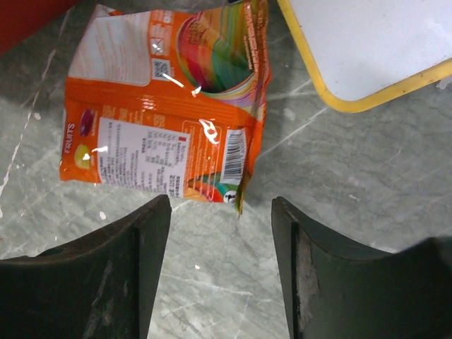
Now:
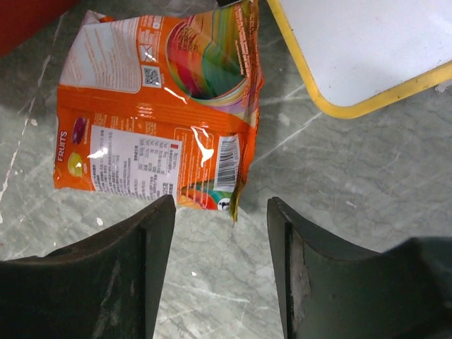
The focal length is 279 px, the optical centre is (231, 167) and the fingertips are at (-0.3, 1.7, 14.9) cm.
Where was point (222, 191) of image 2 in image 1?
[228, 183]
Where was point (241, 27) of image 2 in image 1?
[250, 23]
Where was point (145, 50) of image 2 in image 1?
[156, 43]
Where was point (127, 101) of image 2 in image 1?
[136, 94]
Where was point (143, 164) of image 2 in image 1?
[150, 156]
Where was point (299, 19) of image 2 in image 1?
[308, 16]
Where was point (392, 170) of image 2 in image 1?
[394, 164]
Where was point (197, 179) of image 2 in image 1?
[204, 171]
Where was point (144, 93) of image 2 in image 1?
[153, 86]
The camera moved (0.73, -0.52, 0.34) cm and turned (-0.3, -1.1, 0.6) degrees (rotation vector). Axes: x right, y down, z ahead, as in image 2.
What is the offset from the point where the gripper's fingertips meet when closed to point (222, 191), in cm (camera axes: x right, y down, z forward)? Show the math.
Match in image 1: (228, 183)
Lens distortion: small
Corrected for the turn = (228, 183) rotated by (0.3, 1.1, -0.6) degrees = (234, 182)
Disparity in x = 234 - 222 = 12 px
Pixels from centre = 234 - 231 = 3 px
Depth = (focal length · move right - pixels from centre · move ahead) / disparity = (279 · 0.73 - 3 · 0.34) / 12 = (203.67 - 1.02) / 12 = 202.65 / 12 = 16.9 cm
Right of the camera = (x - centre x) · depth / focal length = (222 - 231) · 16.9 / 279 = -0.5 cm
Down from the camera = (y - centre y) · depth / focal length = (191 - 167) · 16.9 / 279 = 1.5 cm
From the fingertips = (right, down, depth) - fingertips = (-0.5, 1.5, 16.9) - (-0.3, 1.7, 14.9) = (-0.2, -0.2, 2.0) cm
Between the fingers? maybe
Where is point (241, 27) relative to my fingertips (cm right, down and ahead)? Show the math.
Match in image 1: (250, 23)
Lens distortion: small
Corrected for the turn = (250, 23) rotated by (0.3, 1.1, -0.6) degrees = (254, 21)
Disparity in x = 254 - 241 = 13 px
Pixels from centre = 254 - 231 = 23 px
Depth = (focal length · move right - pixels from centre · move ahead) / disparity = (279 · 0.73 - 23 · 0.34) / 13 = (203.67 - 7.82) / 13 = 195.85 / 13 = 15.1 cm
Right of the camera = (x - centre x) · depth / focal length = (241 - 231) · 15.1 / 279 = 0.5 cm
Down from the camera = (y - centre y) · depth / focal length = (27 - 167) · 15.1 / 279 = -7.6 cm
From the fingertips = (right, down, depth) - fingertips = (0.5, -7.6, 15.1) - (-0.3, 1.7, 14.9) = (0.8, -9.3, 0.2) cm
Between the fingers? no
